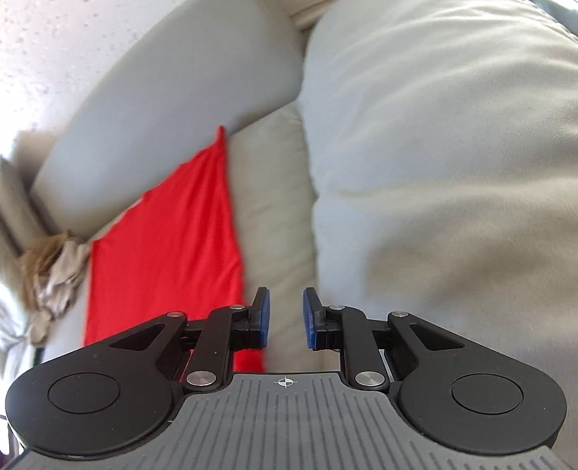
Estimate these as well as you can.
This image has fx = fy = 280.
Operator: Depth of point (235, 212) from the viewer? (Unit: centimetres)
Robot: It's roughly 33.3 centimetres from the lens.
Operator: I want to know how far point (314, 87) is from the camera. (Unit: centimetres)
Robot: It's 33.3 centimetres away.
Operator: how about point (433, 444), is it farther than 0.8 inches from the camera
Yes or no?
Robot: Yes.
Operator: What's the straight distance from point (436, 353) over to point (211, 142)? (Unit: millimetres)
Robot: 481 millimetres or so.
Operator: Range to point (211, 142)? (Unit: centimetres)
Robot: Point (211, 142) sits about 46.9 centimetres away.
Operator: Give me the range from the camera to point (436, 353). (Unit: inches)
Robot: Looks like 2.5 inches.
